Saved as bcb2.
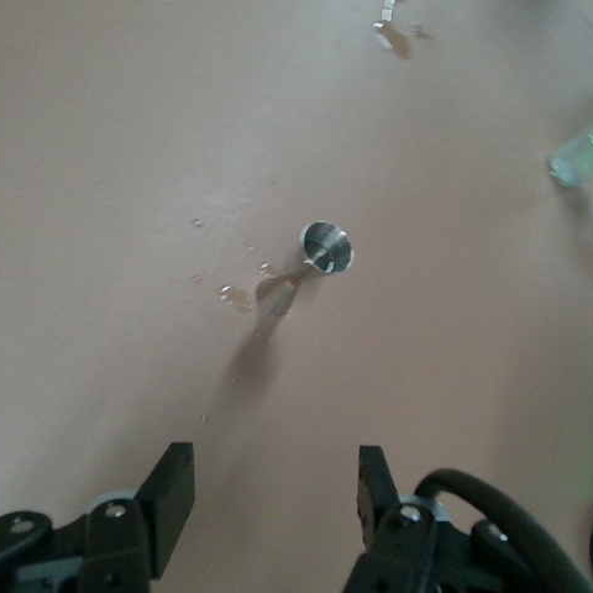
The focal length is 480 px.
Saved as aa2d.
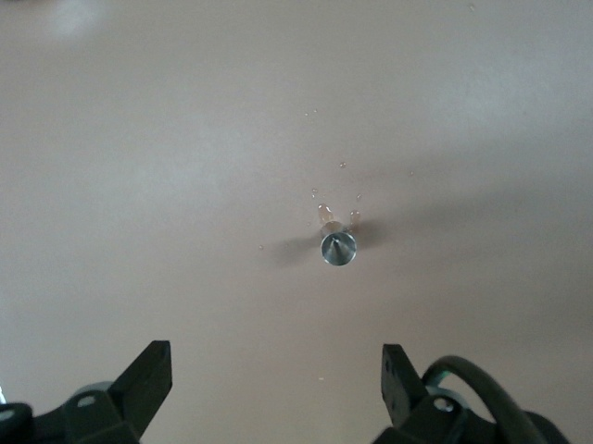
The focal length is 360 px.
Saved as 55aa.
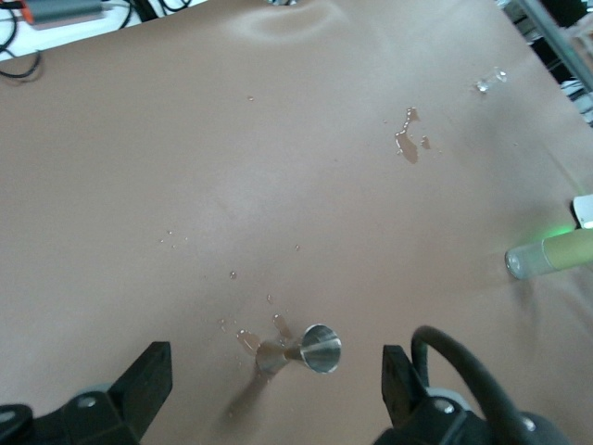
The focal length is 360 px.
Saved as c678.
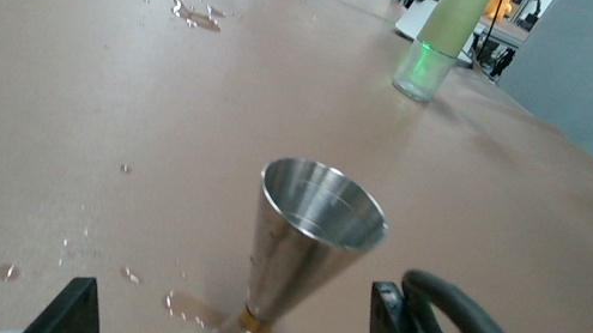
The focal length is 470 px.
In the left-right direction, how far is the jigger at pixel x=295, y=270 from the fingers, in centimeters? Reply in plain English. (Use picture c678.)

Around 2.1 cm to the right.

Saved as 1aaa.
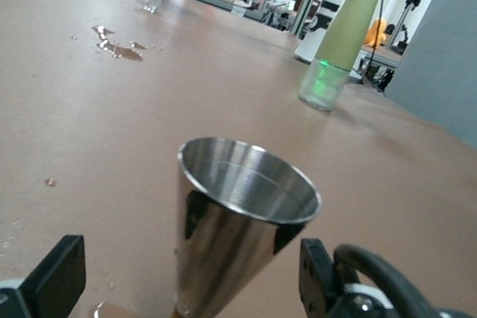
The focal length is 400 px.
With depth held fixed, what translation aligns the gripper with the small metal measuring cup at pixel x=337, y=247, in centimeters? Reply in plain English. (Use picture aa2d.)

6.2 cm to the right and 0.3 cm up, then it's aligned.

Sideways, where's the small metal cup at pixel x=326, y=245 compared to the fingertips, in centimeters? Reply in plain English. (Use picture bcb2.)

2.8 cm to the right.

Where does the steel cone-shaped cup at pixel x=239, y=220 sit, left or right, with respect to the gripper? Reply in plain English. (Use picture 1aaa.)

From what I can see, right.

